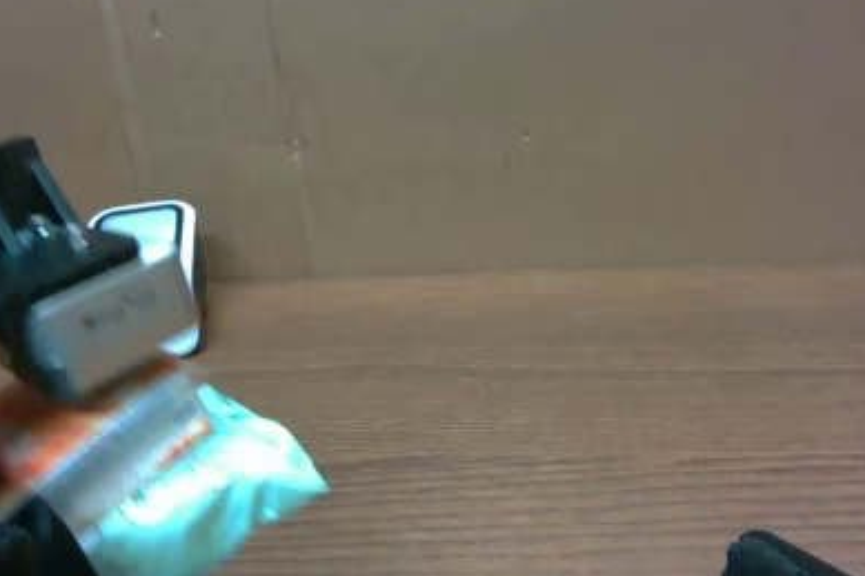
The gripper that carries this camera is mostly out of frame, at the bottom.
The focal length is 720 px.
1. Is it a move to the right to line the TCP up with the mint-green plastic snack packet seen at <241, 481>? True or false?
False
2. What's the depth of the mint-green plastic snack packet seen at <241, 481> in this frame in cm?
19.1 centimetres
